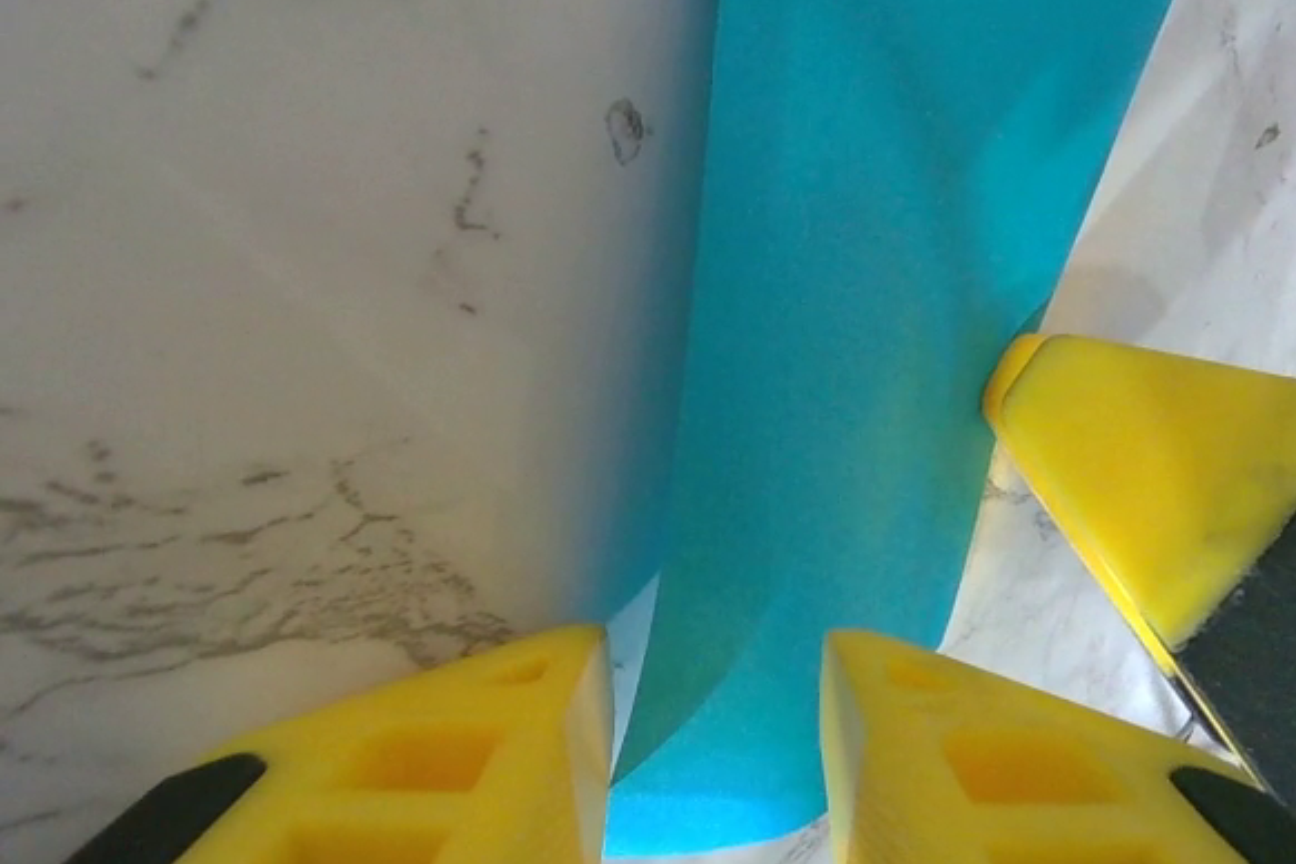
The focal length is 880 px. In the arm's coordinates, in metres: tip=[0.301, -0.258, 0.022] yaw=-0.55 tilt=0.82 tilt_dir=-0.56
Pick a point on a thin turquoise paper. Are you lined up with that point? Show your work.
Thin turquoise paper: at (938, 32)
Spot straight below the gripper: (645, 619)
Gap right in the picture ~ 0.044 m
Gap up in the picture ~ 0.060 m
Picture right, in the arm's axes = (cos(yaw), sin(yaw)) = (cos(-0.55), sin(-0.55)) = (0.853, -0.523)
Picture up, in the arm's axes = (-sin(yaw), cos(yaw)) = (0.523, 0.853)
Move = gap right * picture right + gap up * picture up = 0.044 * (0.853, -0.523) + 0.060 * (0.523, 0.853) = (0.069, 0.028) m
Target = tip + move = (0.301, -0.258) + (0.069, 0.028) = (0.370, -0.230) m
Length of the move = sqrt(0.069**2 + 0.028**2) = 0.074 m
Lined up (within 0.02 m)? 0.074 >= 0.02, so no
